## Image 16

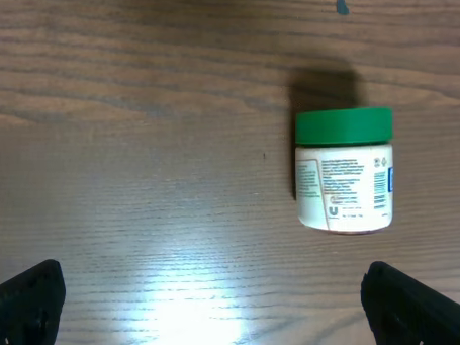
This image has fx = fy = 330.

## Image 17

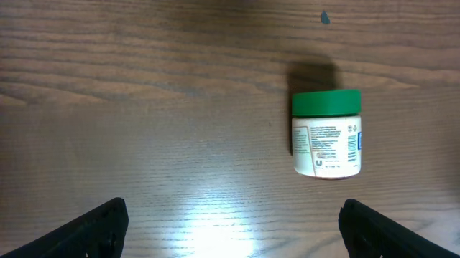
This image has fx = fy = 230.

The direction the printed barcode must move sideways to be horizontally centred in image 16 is left.
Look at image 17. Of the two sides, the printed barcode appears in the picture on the right.
